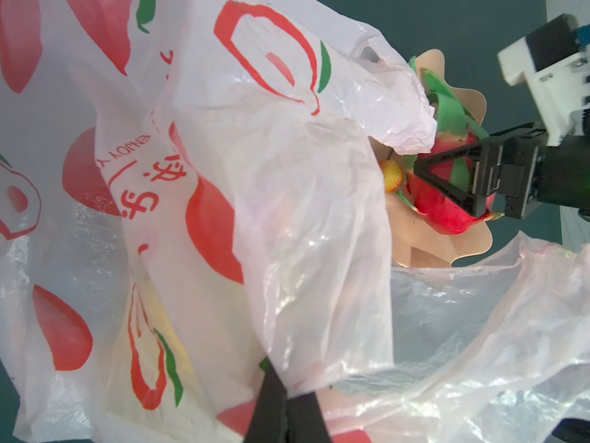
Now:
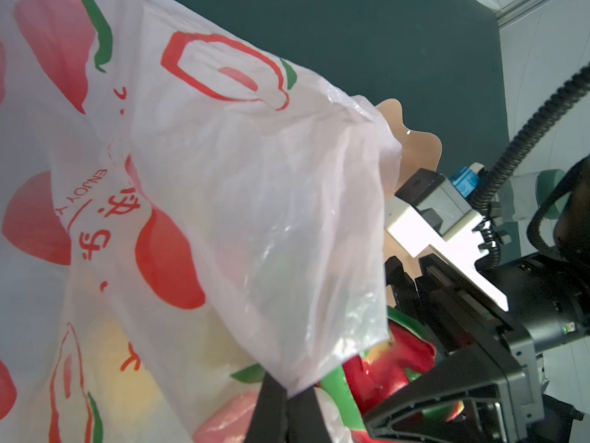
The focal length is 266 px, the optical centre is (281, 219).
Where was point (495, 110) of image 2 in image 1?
hidden
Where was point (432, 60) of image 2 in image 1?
[472, 17]
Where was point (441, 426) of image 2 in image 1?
moved
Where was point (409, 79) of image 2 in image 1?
[447, 36]
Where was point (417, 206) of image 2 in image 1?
moved
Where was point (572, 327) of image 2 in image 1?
moved
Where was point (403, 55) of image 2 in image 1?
[440, 10]
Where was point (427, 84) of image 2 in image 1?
[466, 43]
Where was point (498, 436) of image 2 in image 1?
moved
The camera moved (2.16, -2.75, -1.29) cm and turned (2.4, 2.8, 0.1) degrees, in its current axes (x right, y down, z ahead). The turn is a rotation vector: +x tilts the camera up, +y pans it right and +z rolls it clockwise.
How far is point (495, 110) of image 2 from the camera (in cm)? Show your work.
Match in image 1: hidden, so can't triangulate
Estimated depth ≈ 60.2 cm
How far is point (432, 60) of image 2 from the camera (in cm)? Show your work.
Match in image 1: (472, 17)
Lens distortion: small, but non-square pixels can throw off triangulation
Estimated depth ≈ 49.4 cm
